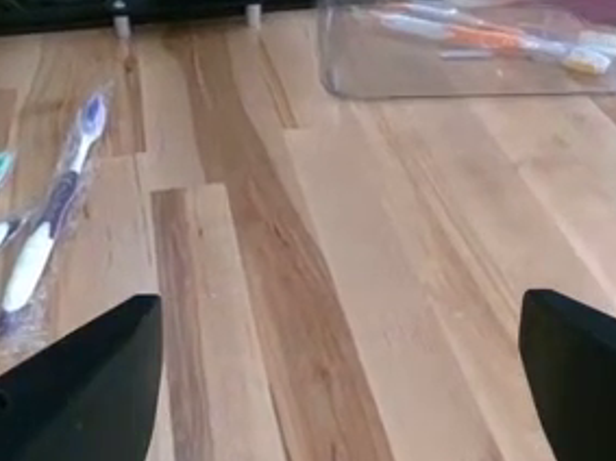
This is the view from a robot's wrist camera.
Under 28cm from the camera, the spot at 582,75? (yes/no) No.
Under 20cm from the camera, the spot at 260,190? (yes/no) No.
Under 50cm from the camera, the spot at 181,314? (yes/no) Yes.
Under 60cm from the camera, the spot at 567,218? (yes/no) Yes.
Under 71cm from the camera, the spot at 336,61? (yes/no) Yes.
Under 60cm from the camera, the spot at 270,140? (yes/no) Yes.
